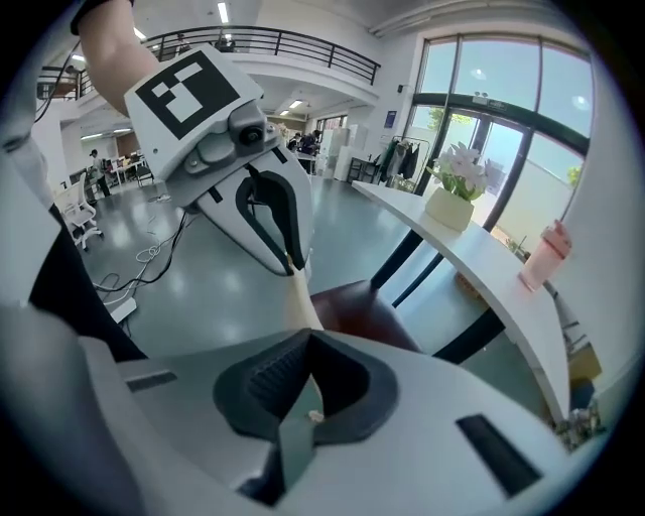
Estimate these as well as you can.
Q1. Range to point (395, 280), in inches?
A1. 53 in

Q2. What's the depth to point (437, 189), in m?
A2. 0.32 m

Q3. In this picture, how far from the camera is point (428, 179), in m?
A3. 2.62 m

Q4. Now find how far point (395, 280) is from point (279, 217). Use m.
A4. 1.46 m

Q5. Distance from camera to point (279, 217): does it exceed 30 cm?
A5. No

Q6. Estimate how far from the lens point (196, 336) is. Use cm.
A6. 67 cm

